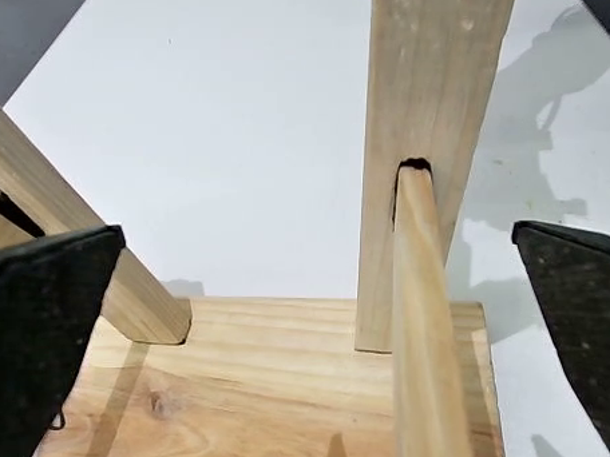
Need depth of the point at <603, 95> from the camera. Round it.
Approximately 32 cm.
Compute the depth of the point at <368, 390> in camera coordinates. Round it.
Approximately 21 cm.
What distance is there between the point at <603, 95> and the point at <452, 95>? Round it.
Approximately 31 cm.
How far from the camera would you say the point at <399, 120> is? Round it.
Approximately 11 cm.
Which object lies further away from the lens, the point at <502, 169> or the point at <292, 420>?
The point at <502, 169>.
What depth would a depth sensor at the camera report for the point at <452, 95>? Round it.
Approximately 10 cm.
